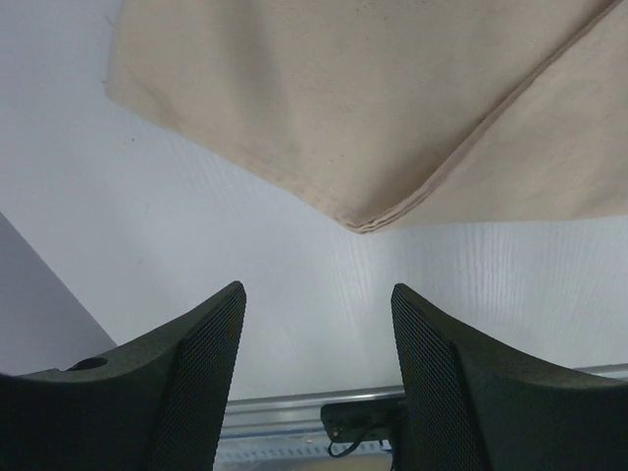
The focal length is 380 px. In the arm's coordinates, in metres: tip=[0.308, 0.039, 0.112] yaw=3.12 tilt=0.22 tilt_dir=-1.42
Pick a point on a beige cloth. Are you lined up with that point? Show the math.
Beige cloth: pixel (426, 112)
Where the gripper would land: (325, 172)
Gap right in the picture ≈ 0.053 m
Gap up in the picture ≈ 0.037 m
Picture right, in the arm's axes = (cos(yaw), sin(yaw)) = (cos(3.12), sin(3.12)) = (-1.000, 0.022)
Picture up, in the arm's axes = (-sin(yaw), cos(yaw)) = (-0.022, -1.000)
Move = gap right * picture right + gap up * picture up = 0.053 * (-1.000, 0.022) + 0.037 * (-0.022, -1.000) = (-0.054, -0.036) m
Goal = tip + move = (0.308, 0.039) + (-0.054, -0.036) = (0.254, 0.003) m
Distance to move = sqrt((-0.054)^2 + (-0.036)^2) = 0.065 m
Lined up (within 0.02 m)? 0.065 >= 0.02, so no
